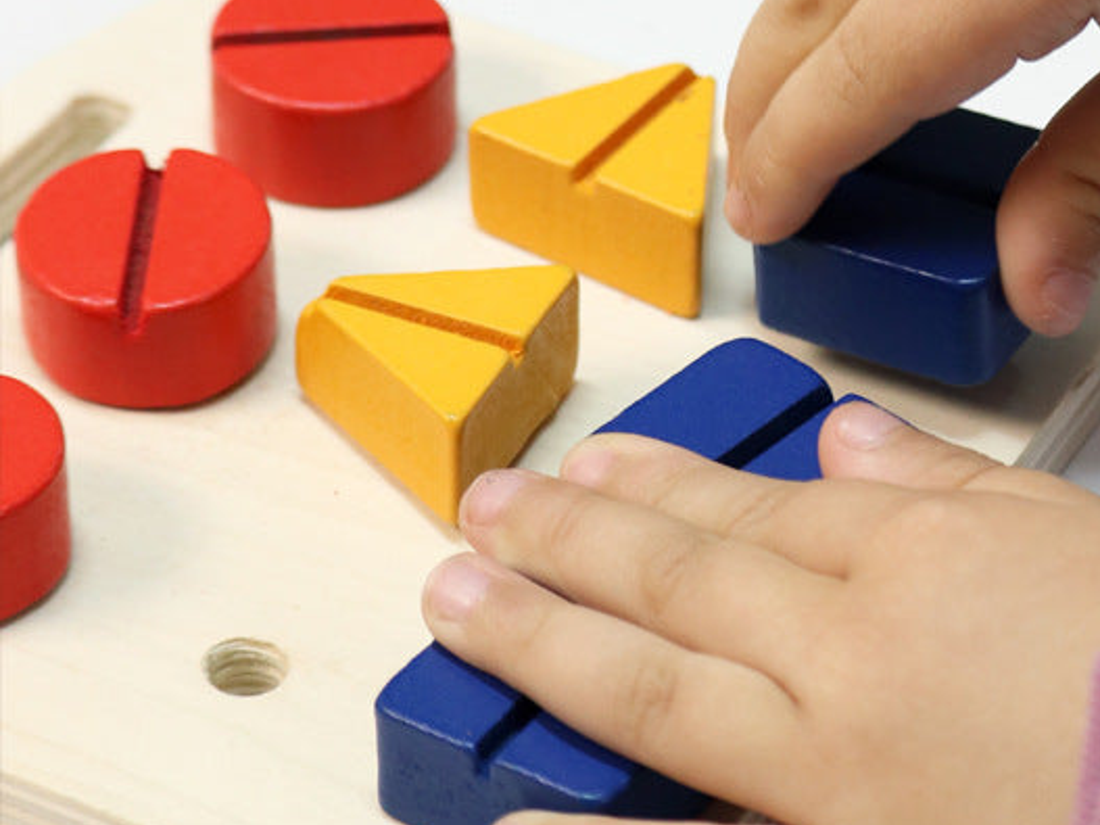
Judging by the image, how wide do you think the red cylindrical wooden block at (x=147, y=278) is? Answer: 37 mm.
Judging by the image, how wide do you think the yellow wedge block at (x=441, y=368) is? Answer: 39 mm.
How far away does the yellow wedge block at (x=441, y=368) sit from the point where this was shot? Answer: 532 mm.
